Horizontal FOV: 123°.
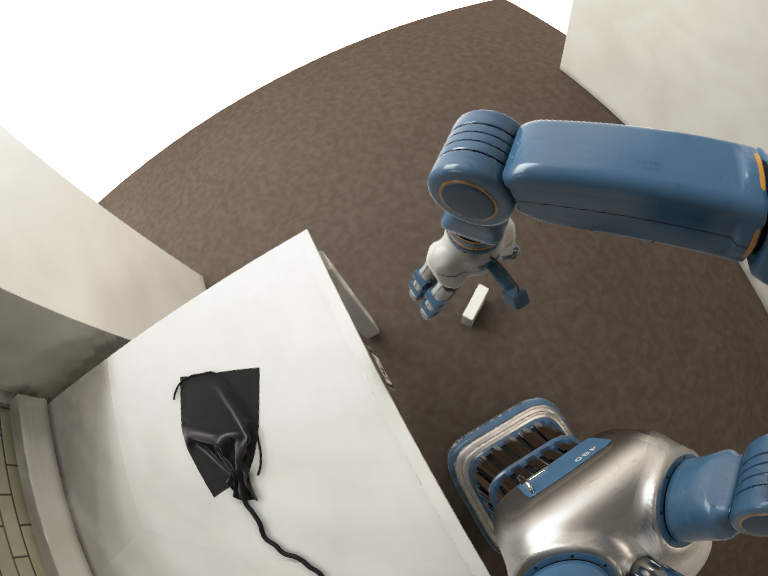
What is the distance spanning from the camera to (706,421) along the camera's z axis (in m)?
1.094

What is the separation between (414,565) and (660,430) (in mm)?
1287

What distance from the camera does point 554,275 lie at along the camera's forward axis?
1477 mm

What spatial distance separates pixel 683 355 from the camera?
48.34 inches

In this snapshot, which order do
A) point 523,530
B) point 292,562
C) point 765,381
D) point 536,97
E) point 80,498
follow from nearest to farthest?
point 523,530 → point 292,562 → point 80,498 → point 765,381 → point 536,97

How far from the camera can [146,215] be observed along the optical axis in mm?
2075

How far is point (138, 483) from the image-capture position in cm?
71.3

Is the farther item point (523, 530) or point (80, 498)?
point (80, 498)

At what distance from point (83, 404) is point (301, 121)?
1973 mm

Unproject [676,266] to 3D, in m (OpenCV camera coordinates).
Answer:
(1.474, -0.108, 1.371)

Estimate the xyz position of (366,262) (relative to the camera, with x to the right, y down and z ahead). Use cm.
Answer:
(-8.1, -11.8, 165.1)

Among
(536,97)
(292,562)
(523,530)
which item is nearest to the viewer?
(523,530)

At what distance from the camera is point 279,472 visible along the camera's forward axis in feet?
2.242

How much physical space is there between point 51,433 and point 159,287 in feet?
2.518

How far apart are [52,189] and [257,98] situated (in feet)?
6.041

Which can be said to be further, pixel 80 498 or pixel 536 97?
pixel 536 97

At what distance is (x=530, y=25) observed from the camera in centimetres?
217.1

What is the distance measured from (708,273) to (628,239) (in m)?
0.537

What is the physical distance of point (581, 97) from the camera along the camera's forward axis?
1821 millimetres

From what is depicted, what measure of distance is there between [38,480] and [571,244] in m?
2.350

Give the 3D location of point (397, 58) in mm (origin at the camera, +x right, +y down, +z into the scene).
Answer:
(96, -1640, 2183)

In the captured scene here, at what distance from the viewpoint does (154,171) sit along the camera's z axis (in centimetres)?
223.4

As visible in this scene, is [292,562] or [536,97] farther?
[536,97]
